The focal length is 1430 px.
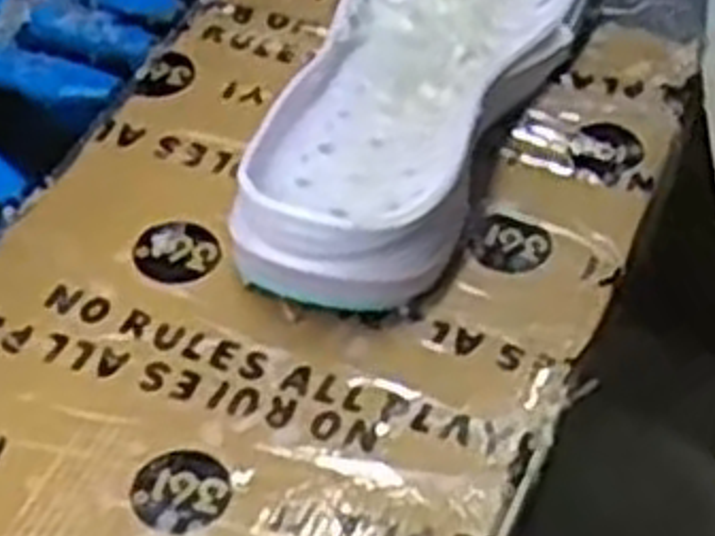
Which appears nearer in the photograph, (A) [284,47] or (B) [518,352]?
(B) [518,352]

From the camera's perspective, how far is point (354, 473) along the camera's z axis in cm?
51.3

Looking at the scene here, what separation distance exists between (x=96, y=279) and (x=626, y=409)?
27.07 inches

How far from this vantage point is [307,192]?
572 mm

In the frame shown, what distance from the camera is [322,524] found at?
0.499 m

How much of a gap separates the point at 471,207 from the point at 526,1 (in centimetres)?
12.5

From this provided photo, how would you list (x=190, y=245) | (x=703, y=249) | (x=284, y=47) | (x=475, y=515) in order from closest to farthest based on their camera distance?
(x=475, y=515)
(x=190, y=245)
(x=284, y=47)
(x=703, y=249)

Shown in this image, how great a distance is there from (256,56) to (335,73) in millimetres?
62

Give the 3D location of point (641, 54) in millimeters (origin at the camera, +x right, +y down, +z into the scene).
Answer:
(133, -101, 660)

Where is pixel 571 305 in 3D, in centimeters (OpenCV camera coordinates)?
(8.5, 1.5, 56.5)

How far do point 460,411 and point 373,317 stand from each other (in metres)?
0.054

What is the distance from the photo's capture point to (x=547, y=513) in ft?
3.896

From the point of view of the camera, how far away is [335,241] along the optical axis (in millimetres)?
531

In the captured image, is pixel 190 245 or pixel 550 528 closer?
pixel 190 245

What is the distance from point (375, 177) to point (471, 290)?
0.197 feet

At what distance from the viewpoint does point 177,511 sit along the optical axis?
505mm

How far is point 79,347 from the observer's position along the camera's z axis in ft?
1.806

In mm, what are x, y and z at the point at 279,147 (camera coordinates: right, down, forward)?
(-32, -49, 587)

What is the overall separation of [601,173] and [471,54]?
79 millimetres

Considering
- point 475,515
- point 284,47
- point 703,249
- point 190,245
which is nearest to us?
point 475,515

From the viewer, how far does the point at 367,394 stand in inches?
21.06

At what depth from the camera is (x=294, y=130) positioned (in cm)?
59.4
